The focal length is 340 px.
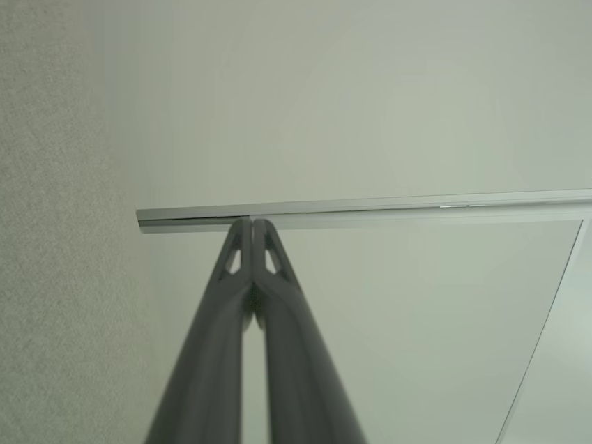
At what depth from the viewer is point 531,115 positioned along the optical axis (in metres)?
0.691

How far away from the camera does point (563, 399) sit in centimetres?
101.2

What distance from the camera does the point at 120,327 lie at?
331 mm

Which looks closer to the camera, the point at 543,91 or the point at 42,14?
the point at 42,14

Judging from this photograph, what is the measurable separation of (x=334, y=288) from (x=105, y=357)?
0.618 m

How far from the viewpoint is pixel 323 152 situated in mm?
697

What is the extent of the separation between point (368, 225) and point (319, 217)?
0.113 metres

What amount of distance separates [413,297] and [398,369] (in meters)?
0.245

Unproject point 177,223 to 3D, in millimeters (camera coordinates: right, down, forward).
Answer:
(-266, 2, 749)

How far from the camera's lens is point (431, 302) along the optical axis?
89.4 centimetres

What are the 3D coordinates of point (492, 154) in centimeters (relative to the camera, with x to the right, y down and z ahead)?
(40.0, -13.9, 72.6)

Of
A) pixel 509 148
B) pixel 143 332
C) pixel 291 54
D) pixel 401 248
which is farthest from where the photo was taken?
pixel 401 248

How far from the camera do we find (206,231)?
75.8 centimetres

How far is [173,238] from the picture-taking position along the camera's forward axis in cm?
75.8

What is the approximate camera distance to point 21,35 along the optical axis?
20.3cm

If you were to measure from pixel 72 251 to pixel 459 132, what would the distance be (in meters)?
0.699

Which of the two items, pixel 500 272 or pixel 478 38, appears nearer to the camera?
pixel 478 38

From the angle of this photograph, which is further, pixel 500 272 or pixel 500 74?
pixel 500 272

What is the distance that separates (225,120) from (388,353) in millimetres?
742

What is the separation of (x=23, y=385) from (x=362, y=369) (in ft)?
3.029

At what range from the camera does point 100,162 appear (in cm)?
31.0

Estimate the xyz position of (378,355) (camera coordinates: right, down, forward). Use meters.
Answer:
(0.222, 0.362, 0.969)

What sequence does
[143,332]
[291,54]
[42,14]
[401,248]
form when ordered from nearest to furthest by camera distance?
1. [42,14]
2. [143,332]
3. [291,54]
4. [401,248]
